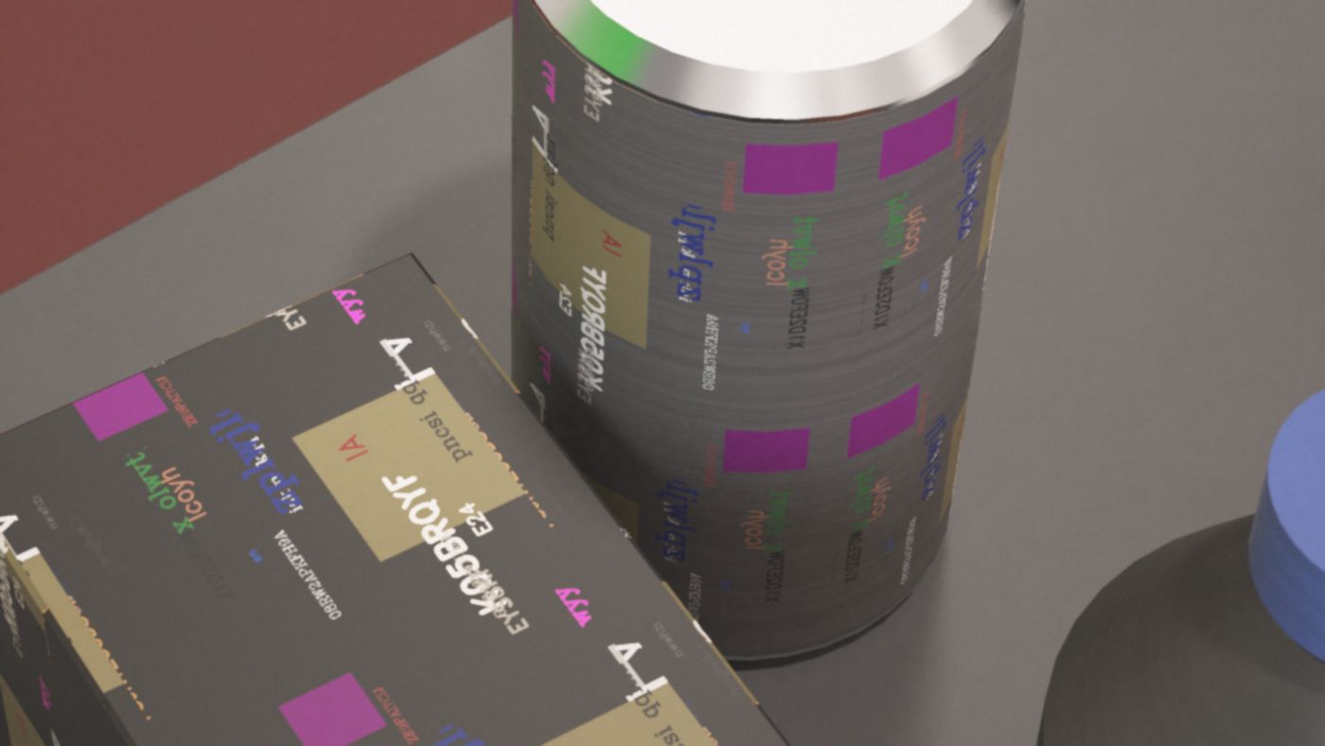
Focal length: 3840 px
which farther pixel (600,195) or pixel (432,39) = pixel (432,39)
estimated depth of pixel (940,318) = 0.511 m
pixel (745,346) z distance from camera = 0.499 m
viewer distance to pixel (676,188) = 0.478 m
